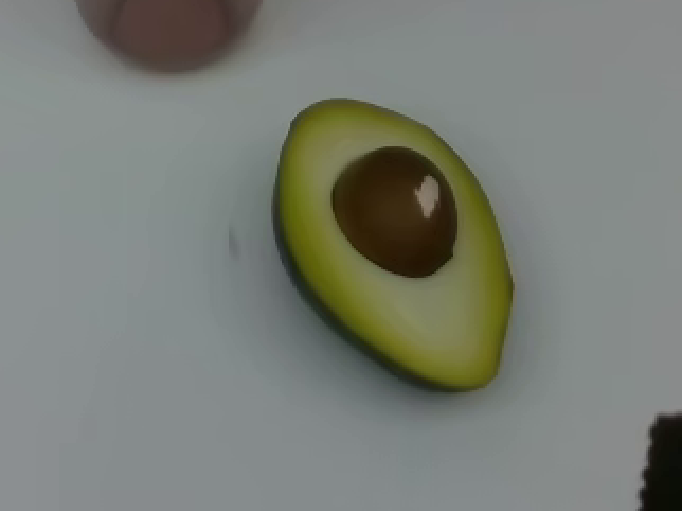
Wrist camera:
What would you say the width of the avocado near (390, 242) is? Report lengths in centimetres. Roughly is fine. 9 cm
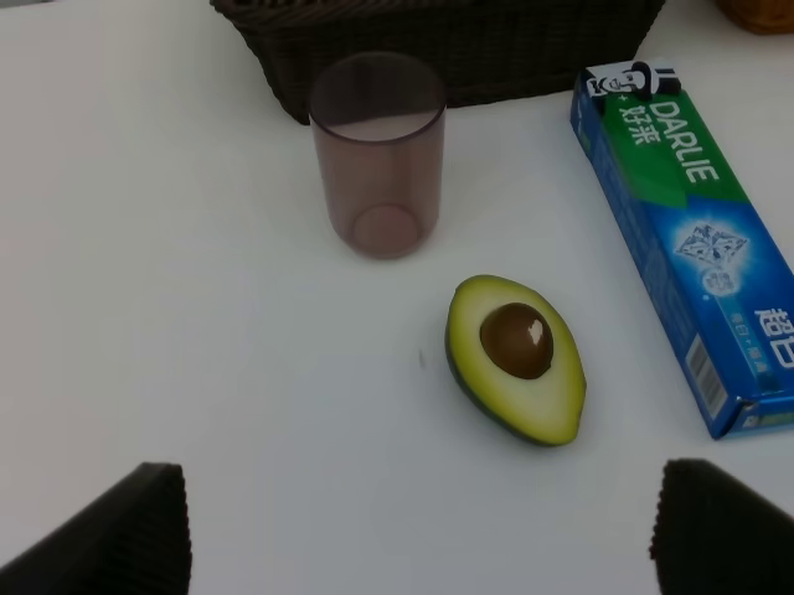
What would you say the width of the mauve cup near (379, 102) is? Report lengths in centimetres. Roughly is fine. 6 cm
